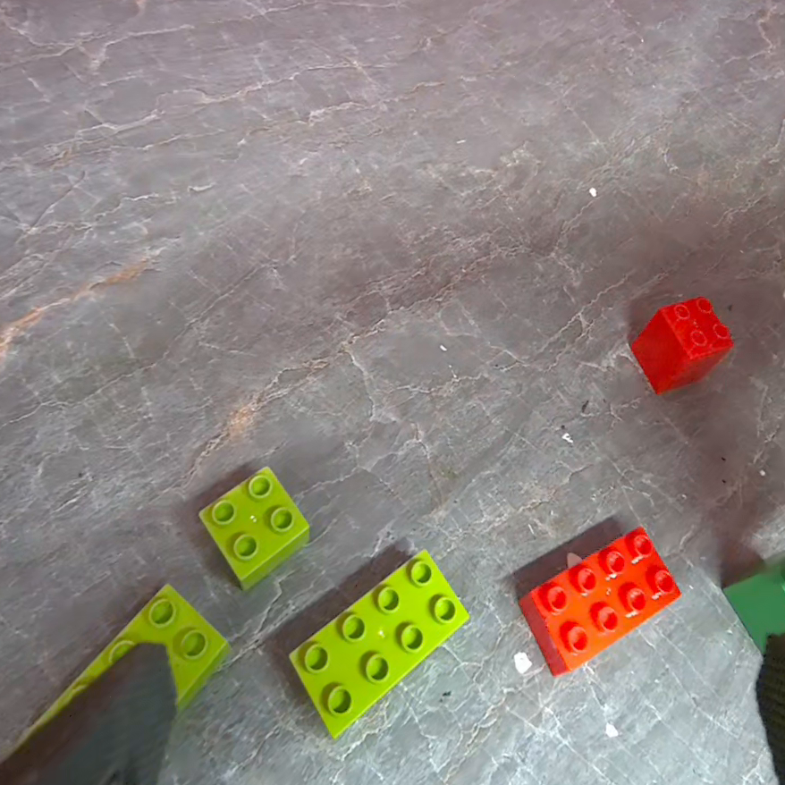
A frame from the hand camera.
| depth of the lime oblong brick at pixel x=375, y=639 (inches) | 9.1 |
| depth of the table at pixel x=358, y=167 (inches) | 15.2 |
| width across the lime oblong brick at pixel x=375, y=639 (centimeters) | 3.2 |
